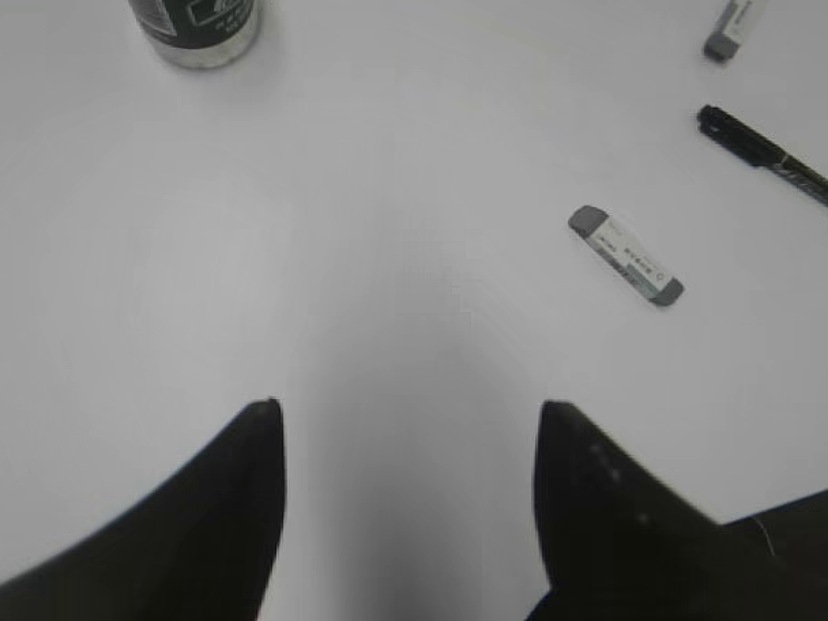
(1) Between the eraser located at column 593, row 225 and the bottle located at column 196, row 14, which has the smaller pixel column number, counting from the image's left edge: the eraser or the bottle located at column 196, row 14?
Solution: The bottle.
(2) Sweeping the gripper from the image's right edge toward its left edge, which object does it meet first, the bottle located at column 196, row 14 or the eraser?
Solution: The eraser.
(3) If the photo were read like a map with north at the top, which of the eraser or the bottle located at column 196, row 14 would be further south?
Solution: The eraser.
